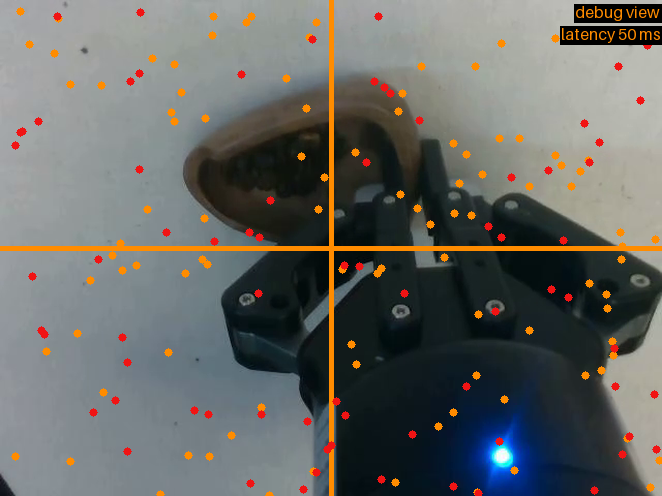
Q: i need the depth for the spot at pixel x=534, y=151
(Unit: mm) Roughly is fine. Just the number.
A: 262
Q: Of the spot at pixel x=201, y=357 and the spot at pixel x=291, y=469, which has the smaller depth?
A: spot at pixel x=201, y=357
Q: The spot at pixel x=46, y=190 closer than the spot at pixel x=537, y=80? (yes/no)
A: No.
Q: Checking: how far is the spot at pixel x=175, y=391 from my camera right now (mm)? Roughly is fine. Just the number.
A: 406
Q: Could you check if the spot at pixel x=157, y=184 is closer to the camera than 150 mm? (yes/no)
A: No.
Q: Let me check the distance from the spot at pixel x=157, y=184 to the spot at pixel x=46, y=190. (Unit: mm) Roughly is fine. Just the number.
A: 60
